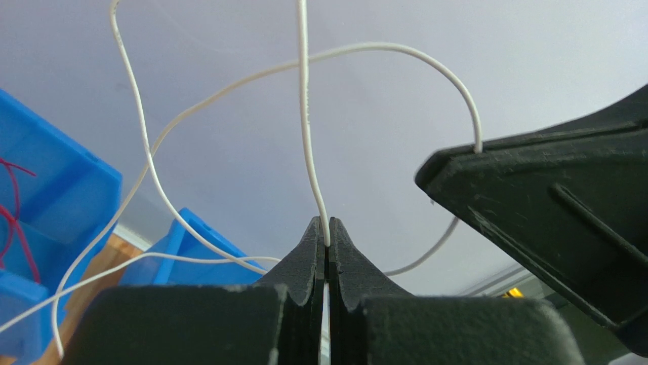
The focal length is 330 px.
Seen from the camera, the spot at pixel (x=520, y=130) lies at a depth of 0.499 metres.
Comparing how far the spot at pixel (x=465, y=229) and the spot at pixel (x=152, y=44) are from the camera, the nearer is the spot at pixel (x=152, y=44).
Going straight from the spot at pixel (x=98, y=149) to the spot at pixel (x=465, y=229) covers 0.597 metres.
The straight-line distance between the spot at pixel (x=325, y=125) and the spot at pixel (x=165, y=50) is 0.211 metres.
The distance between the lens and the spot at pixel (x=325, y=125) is 0.451 metres.
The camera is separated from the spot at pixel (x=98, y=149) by 0.423 metres.
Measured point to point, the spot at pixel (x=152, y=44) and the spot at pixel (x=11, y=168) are 0.182 metres apart.
